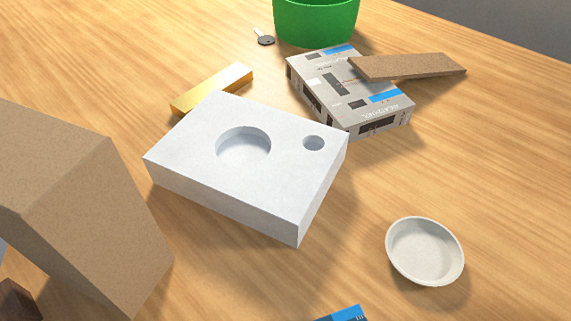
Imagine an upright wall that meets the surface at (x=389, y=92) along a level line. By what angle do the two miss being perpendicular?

0°

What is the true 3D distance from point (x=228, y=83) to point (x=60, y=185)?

26.2 centimeters

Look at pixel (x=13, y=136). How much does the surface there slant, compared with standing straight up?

90°

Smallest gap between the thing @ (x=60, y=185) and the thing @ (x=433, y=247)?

16.0 centimeters

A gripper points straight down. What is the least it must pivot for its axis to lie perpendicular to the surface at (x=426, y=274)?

0°

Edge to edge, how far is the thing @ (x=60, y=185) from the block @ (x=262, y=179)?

4.9 centimeters

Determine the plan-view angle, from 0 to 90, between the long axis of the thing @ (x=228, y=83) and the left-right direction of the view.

50°

